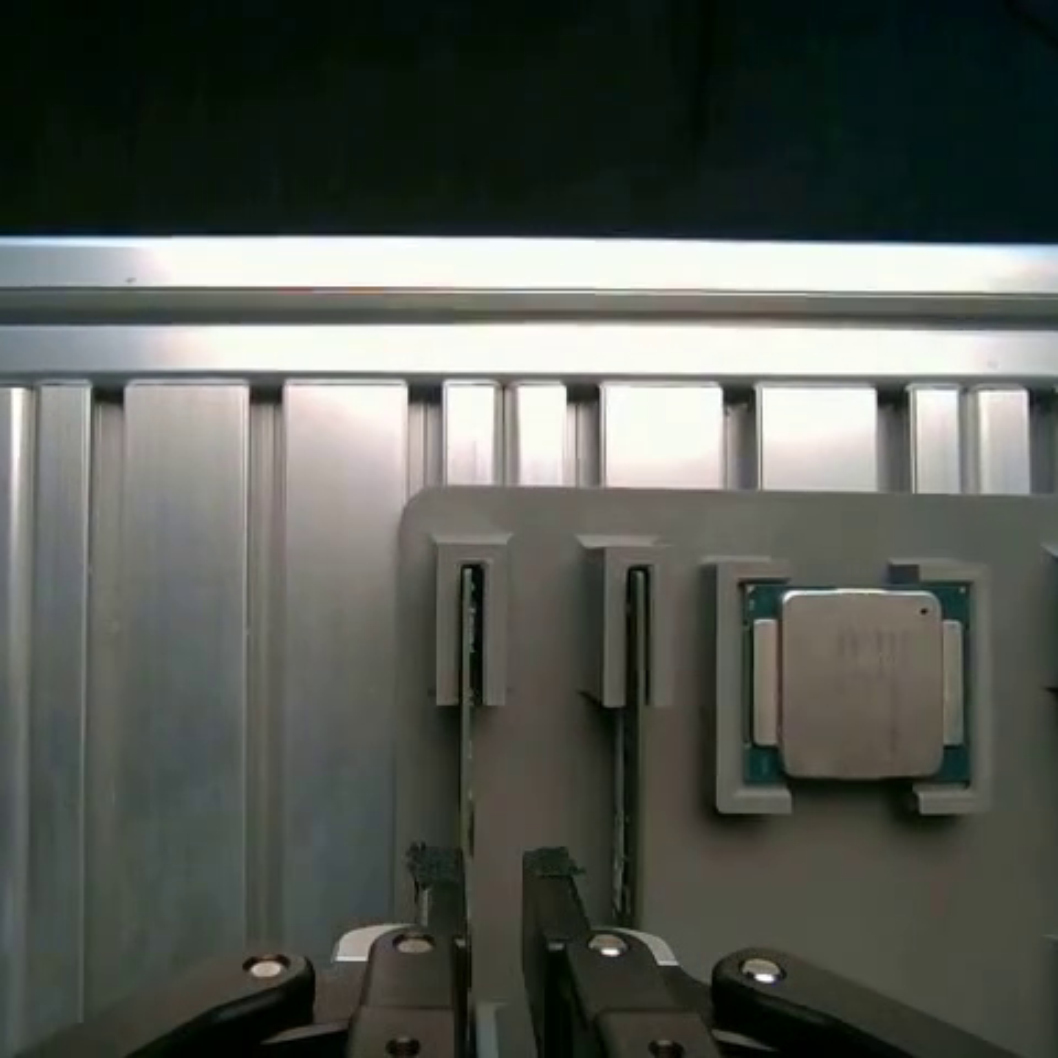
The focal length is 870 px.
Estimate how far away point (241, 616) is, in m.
0.216
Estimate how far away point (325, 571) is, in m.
0.216
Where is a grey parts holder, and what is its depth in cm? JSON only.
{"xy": [926, 893], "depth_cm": 20.8}
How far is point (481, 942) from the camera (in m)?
0.205
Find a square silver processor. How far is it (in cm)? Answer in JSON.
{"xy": [862, 651], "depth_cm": 19.6}
